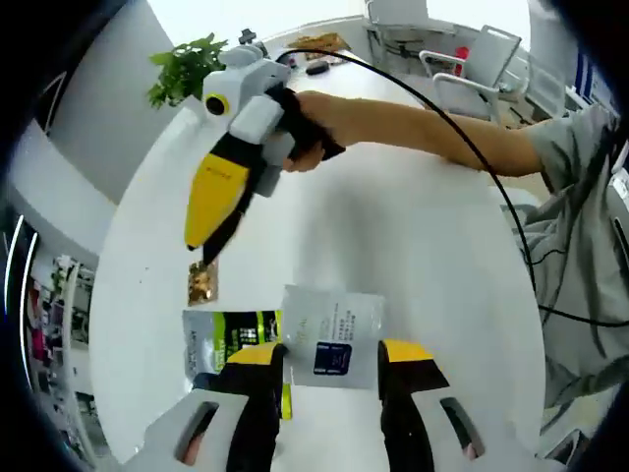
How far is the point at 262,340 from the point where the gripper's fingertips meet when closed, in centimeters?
10.3

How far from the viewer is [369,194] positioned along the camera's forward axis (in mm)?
238

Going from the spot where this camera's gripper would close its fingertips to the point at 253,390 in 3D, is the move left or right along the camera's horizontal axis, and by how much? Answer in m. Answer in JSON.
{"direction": "left", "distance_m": 0.025}

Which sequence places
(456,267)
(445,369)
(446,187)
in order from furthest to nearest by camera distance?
(446,187) > (456,267) > (445,369)

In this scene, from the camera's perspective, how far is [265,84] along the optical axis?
0.395 ft

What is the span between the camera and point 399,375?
0.07 metres

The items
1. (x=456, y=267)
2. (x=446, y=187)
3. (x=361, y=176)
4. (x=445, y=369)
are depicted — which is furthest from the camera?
(x=361, y=176)

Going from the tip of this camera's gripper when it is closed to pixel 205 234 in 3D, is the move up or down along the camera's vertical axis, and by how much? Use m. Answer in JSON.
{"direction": "up", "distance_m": 0.058}

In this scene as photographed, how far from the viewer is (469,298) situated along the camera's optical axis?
0.531 feet

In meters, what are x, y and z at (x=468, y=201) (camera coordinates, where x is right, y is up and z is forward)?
(0.170, 0.057, 0.200)

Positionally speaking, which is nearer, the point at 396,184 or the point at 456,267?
the point at 456,267

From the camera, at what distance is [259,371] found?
76 millimetres

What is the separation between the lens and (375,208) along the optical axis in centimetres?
22.7

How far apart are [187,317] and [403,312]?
10.50 inches

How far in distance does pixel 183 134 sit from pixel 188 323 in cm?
75.6

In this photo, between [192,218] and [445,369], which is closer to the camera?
[192,218]

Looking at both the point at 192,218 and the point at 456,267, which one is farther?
the point at 456,267

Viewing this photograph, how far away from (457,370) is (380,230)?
163 mm

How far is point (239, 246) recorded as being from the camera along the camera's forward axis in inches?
10.14

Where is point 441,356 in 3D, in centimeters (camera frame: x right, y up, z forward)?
(10.6, -9.7, 14.9)

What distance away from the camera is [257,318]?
20.4 cm

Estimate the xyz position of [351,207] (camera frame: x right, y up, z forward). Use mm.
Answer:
(31, 47, 236)

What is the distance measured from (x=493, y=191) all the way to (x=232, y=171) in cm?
28.5

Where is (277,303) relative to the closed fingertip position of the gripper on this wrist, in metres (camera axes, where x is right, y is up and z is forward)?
(-0.047, -0.007, 0.088)

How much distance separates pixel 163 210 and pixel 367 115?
45.8 cm

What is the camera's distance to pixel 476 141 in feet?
0.62

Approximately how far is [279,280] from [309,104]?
17.9 cm
